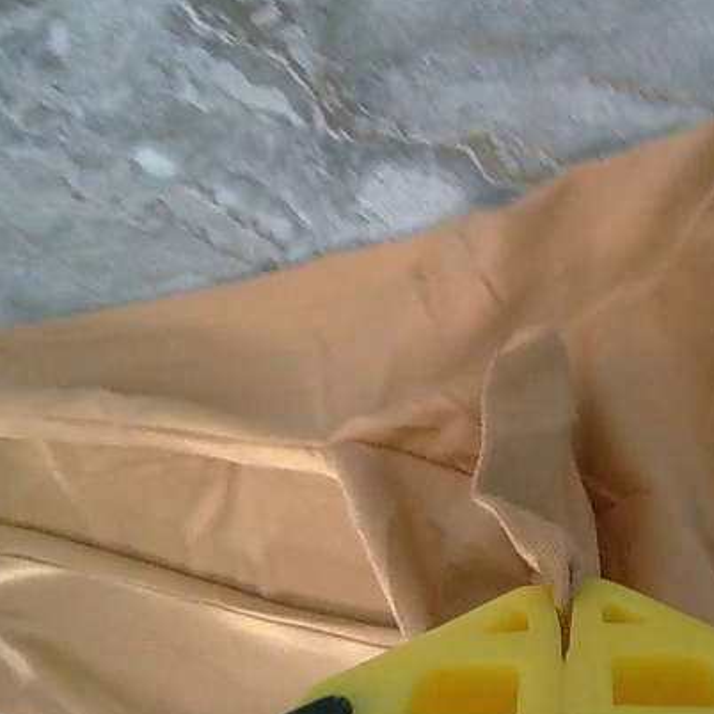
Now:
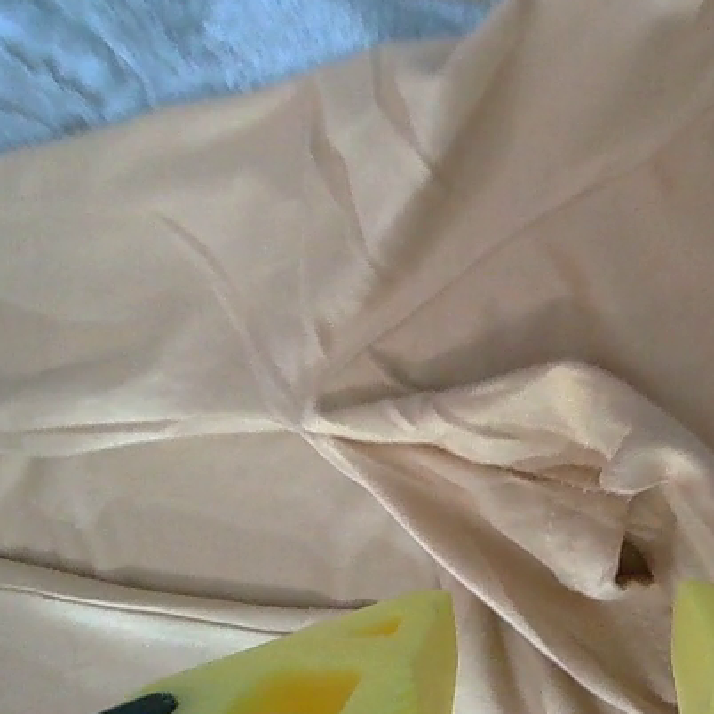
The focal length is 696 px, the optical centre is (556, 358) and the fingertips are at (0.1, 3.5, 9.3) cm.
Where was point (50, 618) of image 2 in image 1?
[226, 627]
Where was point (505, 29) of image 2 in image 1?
[562, 203]
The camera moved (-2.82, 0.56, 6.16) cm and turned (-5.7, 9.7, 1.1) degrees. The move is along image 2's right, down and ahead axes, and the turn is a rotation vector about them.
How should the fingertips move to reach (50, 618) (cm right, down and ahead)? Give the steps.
Match in image 1: (226, 627)
Lens distortion: small
Corrected for the turn = (226, 627) rotated by (5.7, -9.7, -1.1) degrees = (88, 580)
Shift in x = 88 − 50 = 38 px
Pixels from centre = 88 − 556 = -468 px
Depth = (focal length × move right − pixels from centre × move ahead) ÷ shift = (696 × (-2.82) − (-468) × 6.16) ÷ 38 = (-1962.72 − (-2882.88)) ÷ 38 = 920.16 ÷ 38 = 24.2 cm
Right of the camera ≈ -17.8 cm
Down from the camera ≈ 9.2 cm
Offset = (right, down, depth) − fingertips = (-17.8, 9.2, 24.2) − (0.1, 3.5, 9.3) = (-17.9, 5.7, 14.9) cm
Between the fingers? no
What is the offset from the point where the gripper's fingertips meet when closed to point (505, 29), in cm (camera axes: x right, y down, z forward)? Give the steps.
Match in image 1: (562, 203)
Lens distortion: small
Corrected for the turn = (562, 203) rotated by (5.7, -9.7, -1.1) degrees = (438, 127)
Shift in y = 127 − 29 = 98 px
Pixels from centre = 127 − 358 = -231 px
Depth = (focal length × move down − pixels from centre × move ahead) ÷ shift = (696 × 0.56 − (-231) × 6.16) ÷ 98 = (389.76 − (-1422.96)) ÷ 98 = 1812.72 ÷ 98 = 18.5 cm
Right of the camera = (x − centre x) × depth ÷ focal length = (505 − 556) × 18.5 ÷ 696 = -1.4 cm
Down from the camera = (y − centre y) × depth ÷ focal length = (29 − 358) × 18.5 ÷ 696 = -8.7 cm
Offset = (right, down, depth) − fingertips = (-1.4, -8.7, 18.5) − (0.1, 3.5, 9.3) = (-1.5, -12.2, 9.2) cm
Between the fingers? no
